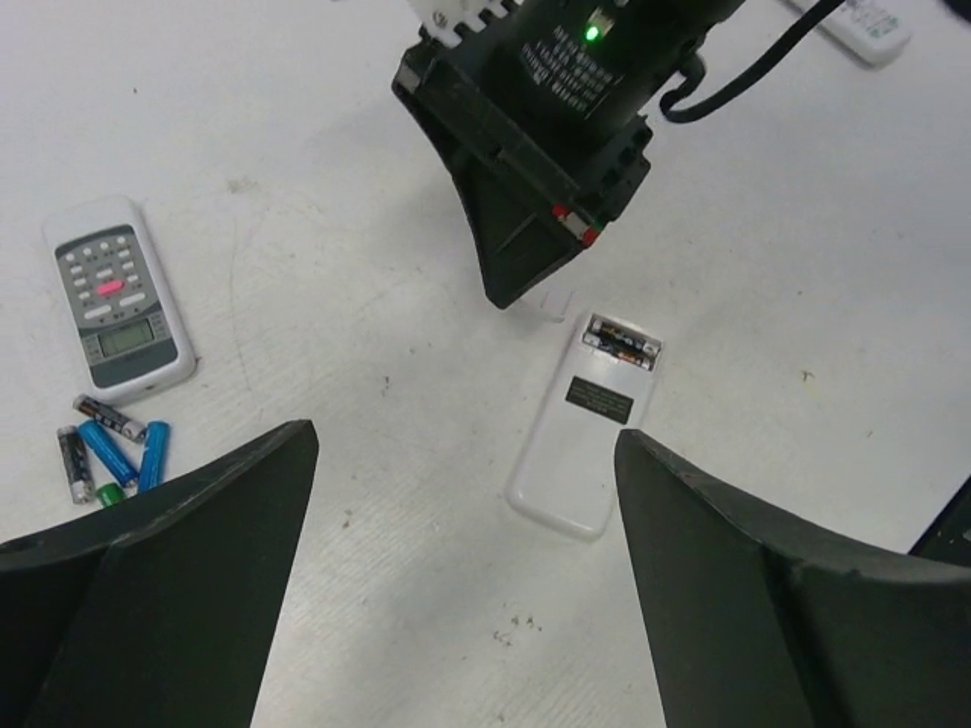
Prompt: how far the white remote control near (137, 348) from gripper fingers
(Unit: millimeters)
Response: Around 259 mm

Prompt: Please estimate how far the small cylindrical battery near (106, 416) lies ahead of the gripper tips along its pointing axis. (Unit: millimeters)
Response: Around 98 mm

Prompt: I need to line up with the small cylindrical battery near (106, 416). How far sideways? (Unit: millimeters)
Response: Left by 198 mm

